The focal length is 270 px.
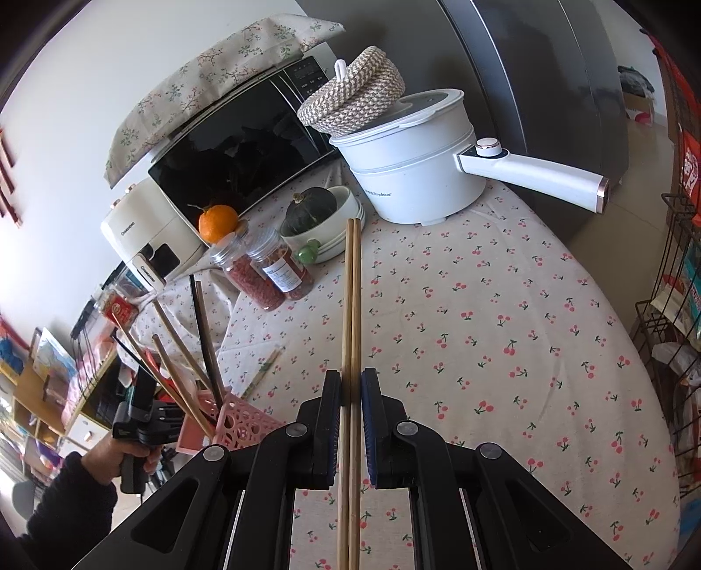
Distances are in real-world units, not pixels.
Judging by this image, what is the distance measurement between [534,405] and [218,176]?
0.660 meters

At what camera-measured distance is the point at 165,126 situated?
0.349 meters

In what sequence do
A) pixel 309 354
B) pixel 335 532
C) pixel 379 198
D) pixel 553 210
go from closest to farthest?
pixel 335 532
pixel 309 354
pixel 379 198
pixel 553 210

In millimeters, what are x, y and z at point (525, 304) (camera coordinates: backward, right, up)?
(-250, 188, 4)

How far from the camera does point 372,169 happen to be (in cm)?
35.3

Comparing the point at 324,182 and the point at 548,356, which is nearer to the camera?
the point at 548,356

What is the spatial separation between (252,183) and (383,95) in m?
0.372

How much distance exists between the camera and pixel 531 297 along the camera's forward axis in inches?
9.82

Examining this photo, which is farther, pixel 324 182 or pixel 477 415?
pixel 324 182

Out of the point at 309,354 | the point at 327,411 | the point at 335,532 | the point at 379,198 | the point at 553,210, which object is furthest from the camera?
the point at 553,210

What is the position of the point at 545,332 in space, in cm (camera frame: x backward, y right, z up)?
(-21.9, 19.3, -2.4)

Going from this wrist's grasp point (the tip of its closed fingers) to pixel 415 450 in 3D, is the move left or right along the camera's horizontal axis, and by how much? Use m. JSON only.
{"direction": "right", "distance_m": 0.017}

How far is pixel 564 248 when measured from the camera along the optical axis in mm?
259

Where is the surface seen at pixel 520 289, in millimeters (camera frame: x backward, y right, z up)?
(-264, 190, 21)

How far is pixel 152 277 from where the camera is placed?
1.754 ft

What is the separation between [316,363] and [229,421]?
142 millimetres

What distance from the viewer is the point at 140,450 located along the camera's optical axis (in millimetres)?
227

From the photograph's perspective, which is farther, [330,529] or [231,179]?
[231,179]

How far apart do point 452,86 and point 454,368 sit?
53.1 centimetres

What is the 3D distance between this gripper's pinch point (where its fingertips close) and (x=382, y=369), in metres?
0.170

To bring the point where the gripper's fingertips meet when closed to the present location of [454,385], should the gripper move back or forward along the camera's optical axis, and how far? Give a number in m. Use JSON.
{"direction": "forward", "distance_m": 0.111}

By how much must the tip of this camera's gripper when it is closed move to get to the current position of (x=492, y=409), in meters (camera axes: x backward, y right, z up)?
(-0.076, 0.124, -0.054)

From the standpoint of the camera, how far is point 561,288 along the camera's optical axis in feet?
0.764

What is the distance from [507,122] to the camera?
0.339m

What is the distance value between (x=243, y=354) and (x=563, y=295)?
1.530 ft

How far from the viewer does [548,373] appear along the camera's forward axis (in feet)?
0.637

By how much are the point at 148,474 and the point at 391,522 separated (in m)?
0.325
